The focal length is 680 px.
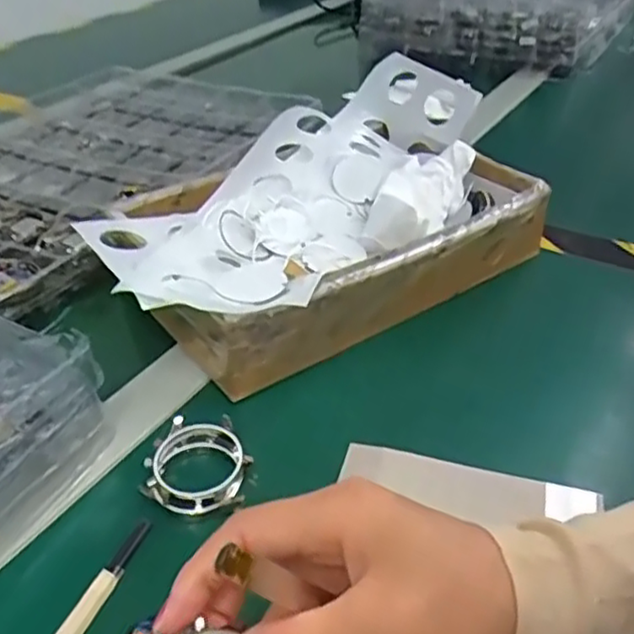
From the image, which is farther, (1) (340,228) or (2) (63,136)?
(2) (63,136)

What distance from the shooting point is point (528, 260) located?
1.684ft

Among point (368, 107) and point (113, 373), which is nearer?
point (113, 373)

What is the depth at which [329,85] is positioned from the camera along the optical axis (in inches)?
52.01

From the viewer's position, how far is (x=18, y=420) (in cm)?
33.9

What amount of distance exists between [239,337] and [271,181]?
160mm

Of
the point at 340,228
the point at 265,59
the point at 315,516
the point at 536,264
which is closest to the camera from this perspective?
the point at 315,516

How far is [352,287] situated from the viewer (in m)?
0.391

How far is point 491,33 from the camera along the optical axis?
37.62 inches

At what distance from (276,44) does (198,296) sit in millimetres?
1103

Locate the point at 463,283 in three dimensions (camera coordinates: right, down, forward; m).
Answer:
(0.103, -0.023, 0.476)

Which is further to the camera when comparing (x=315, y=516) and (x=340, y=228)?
(x=340, y=228)

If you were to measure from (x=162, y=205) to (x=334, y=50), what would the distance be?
90.3 centimetres

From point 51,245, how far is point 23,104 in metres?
0.431

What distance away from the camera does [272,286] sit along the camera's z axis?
15.10 inches

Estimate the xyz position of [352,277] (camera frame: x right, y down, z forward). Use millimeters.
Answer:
(21, -23, 393)

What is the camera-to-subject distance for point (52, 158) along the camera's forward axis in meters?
0.676

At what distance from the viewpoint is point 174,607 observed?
0.210m

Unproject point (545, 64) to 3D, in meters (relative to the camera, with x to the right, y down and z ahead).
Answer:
(0.321, -0.355, 0.949)

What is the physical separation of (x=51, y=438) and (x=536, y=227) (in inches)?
14.03

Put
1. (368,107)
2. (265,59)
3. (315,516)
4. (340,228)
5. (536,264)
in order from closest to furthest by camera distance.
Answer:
(315,516) → (340,228) → (536,264) → (368,107) → (265,59)

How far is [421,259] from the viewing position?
0.411 meters

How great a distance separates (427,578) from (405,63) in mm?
478
